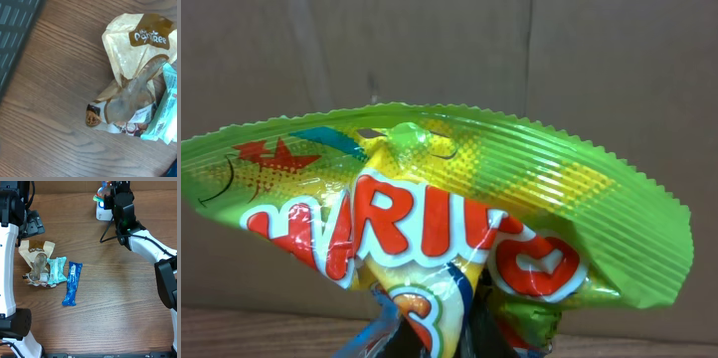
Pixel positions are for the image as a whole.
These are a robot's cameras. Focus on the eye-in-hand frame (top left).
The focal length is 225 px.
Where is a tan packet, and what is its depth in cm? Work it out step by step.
Pixel: (144, 39)
Edges: (93, 127), (166, 19)
Apparent size = sqrt((166 - 93)^2 + (127 - 19)^2) = 130 px
Real size: about 18.6 cm
Distance from the camera = focal length * real size / apparent size = 225 * 18.6 / 130 = 32.2 cm
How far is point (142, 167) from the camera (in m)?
0.39
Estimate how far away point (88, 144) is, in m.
0.41
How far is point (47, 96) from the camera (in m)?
0.42
